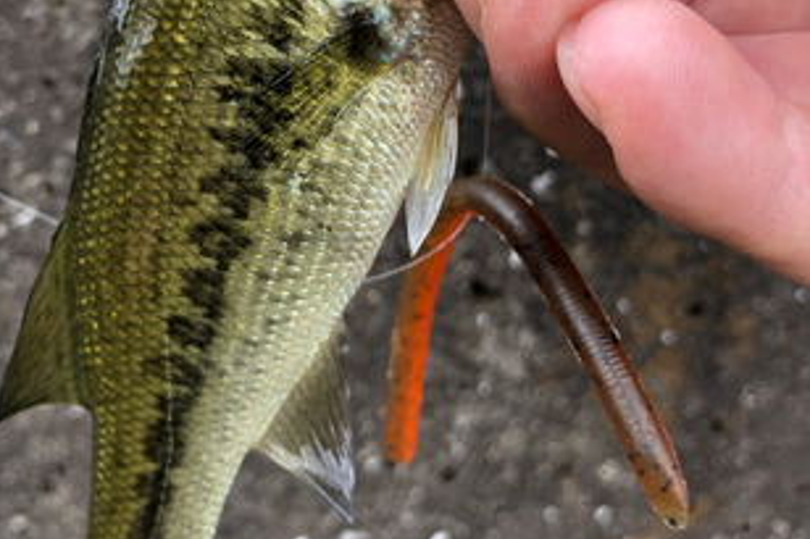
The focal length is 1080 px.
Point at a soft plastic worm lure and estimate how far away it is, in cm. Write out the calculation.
Pixel: (569, 316)
Edges: (427, 237), (687, 500)
Size in pixels = √((687 − 427)² + (500 − 237)²) = 370 px
True size ≈ 4.3 cm
Depth = focal length × true size ÷ size in pixels = 1080 × 4.3 ÷ 370 = 12.6 cm
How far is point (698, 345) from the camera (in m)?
0.165
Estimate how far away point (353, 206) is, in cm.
11.1
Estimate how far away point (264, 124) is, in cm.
10.5
